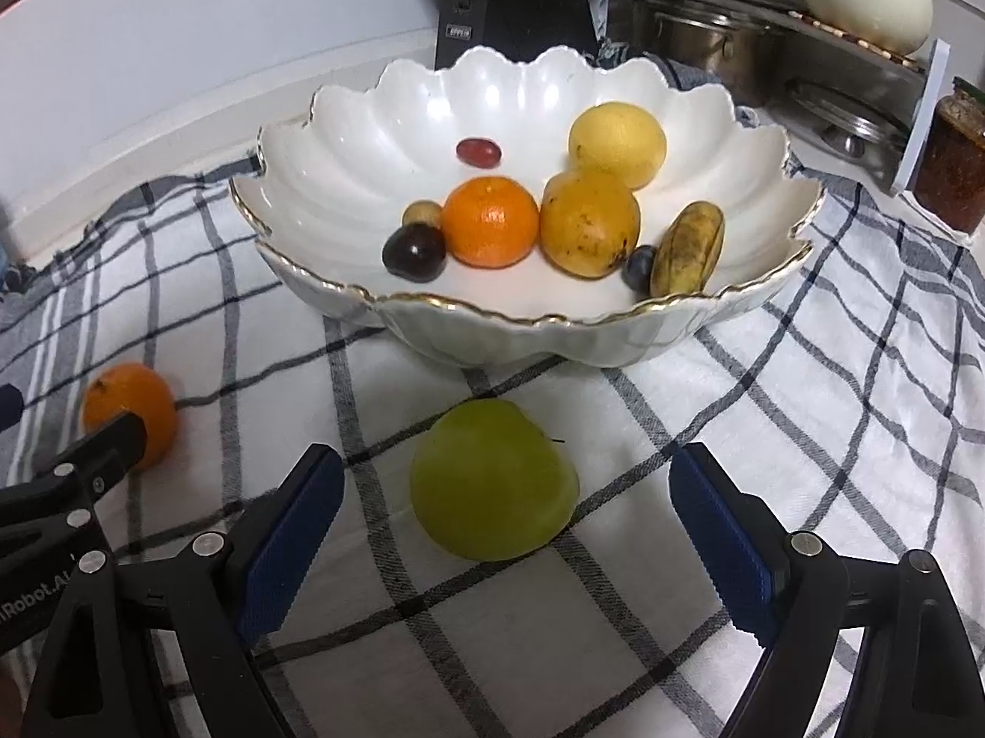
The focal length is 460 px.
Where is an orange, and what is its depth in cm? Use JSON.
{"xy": [488, 218], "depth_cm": 20.2}
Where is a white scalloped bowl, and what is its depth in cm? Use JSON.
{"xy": [334, 188], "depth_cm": 24.7}
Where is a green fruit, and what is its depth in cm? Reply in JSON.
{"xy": [492, 485], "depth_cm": 11.3}
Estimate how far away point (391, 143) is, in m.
0.288
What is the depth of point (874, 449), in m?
0.151
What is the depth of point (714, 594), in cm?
12.2
